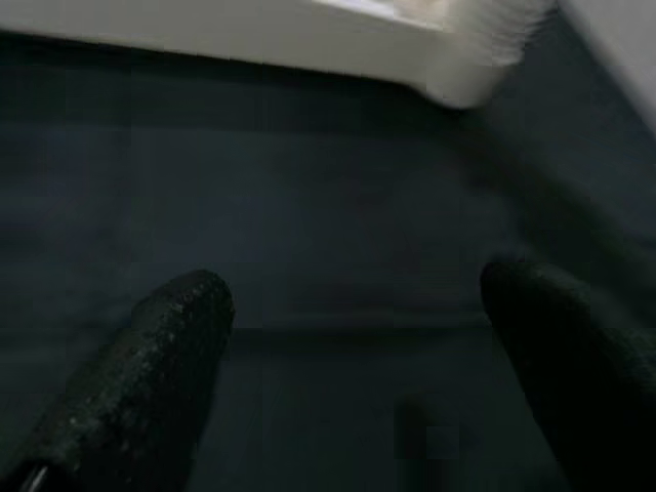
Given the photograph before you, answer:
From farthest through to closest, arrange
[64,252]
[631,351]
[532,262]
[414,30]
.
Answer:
[414,30], [64,252], [532,262], [631,351]

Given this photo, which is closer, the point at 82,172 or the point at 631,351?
the point at 631,351

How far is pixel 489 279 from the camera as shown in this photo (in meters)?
0.10

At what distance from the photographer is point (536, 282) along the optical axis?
83mm

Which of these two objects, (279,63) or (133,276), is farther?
(279,63)

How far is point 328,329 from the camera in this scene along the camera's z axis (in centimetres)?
15.9

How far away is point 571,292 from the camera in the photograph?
0.07 meters

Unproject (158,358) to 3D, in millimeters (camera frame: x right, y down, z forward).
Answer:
(-27, 18, 65)

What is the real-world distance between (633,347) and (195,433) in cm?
7.6

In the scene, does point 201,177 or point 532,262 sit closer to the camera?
point 532,262

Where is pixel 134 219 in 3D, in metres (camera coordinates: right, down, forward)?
(-0.077, -0.010, 0.163)

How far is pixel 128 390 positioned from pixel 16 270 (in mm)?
111

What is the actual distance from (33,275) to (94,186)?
43mm

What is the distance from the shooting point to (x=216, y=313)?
0.300ft

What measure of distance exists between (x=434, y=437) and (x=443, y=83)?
0.666ft

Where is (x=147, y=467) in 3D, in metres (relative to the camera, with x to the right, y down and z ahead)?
(-0.028, 0.033, 0.062)

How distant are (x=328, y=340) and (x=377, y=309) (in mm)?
28

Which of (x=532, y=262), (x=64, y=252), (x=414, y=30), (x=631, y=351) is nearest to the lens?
(x=631, y=351)

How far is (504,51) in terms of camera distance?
242 mm

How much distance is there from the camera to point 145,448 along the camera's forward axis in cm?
6.1

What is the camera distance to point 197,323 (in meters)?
0.08

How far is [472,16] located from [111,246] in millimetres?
213

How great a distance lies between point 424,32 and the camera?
22.3 cm
